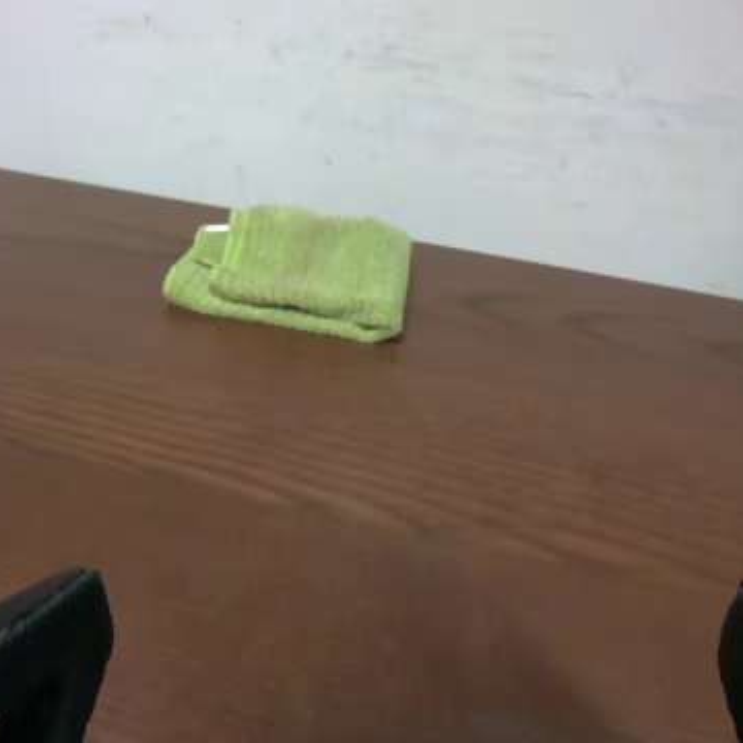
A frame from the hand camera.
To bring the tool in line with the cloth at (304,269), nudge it left.
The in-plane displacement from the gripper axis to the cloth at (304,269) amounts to 3.1 in to the left and 2.9 in down.
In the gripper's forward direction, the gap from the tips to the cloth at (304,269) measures 15.5 in.
